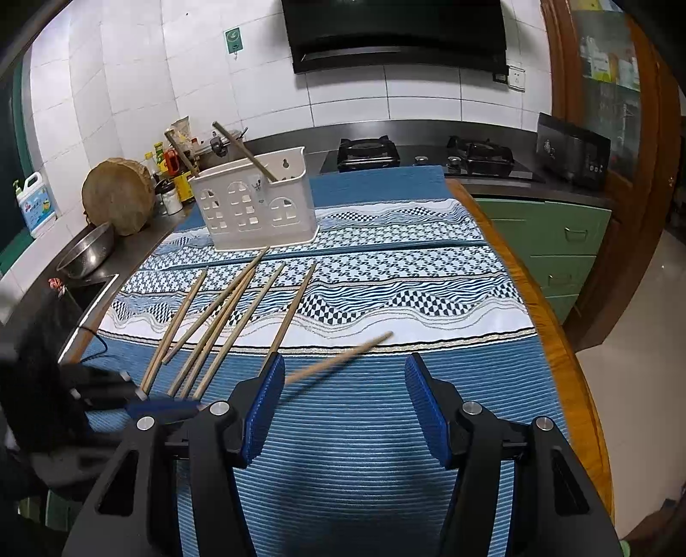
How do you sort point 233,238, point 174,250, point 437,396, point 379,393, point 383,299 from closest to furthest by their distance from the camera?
point 437,396 < point 379,393 < point 383,299 < point 233,238 < point 174,250

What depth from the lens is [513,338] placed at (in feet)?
0.75

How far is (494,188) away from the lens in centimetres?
61.4

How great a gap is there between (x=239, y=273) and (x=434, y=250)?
0.29m

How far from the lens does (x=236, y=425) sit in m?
0.07

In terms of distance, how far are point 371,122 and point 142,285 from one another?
101.8cm

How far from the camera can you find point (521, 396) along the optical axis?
0.603 ft

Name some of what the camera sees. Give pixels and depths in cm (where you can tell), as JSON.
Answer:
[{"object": "round wooden block", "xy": [118, 195]}, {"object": "metal bowl", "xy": [88, 253]}, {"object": "gas hob", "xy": [368, 154], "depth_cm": 79.8}]

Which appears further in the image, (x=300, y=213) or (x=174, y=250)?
(x=174, y=250)

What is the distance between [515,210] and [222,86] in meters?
1.27

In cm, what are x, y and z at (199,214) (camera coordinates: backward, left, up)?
(-61.9, 38.6, 20.9)

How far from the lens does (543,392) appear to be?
0.18 meters

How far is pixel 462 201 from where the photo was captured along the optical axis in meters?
0.47

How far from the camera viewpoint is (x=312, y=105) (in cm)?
91.7

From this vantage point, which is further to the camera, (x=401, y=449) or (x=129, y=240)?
(x=129, y=240)

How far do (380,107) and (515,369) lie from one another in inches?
43.60

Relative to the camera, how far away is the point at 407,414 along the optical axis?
19.9cm

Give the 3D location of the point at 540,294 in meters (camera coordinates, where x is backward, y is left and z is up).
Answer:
(-0.271, -0.255, -0.004)
